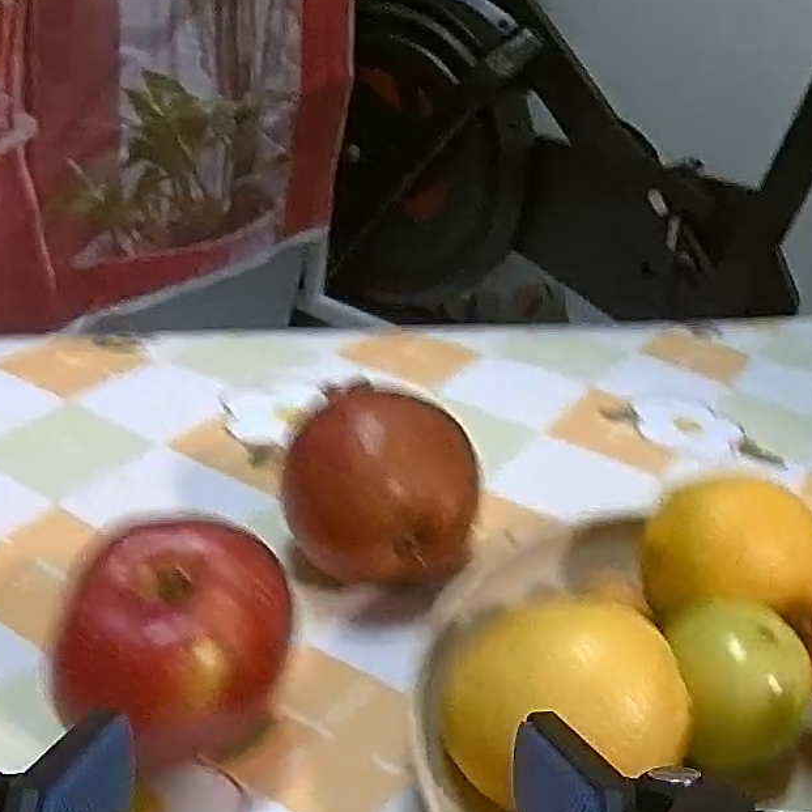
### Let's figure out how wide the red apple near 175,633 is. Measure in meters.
0.054

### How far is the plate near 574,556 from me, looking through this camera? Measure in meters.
0.309

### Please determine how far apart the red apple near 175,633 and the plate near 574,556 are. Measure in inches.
5.7

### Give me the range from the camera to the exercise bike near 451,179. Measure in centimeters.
130.4

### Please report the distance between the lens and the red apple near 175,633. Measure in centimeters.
22.4

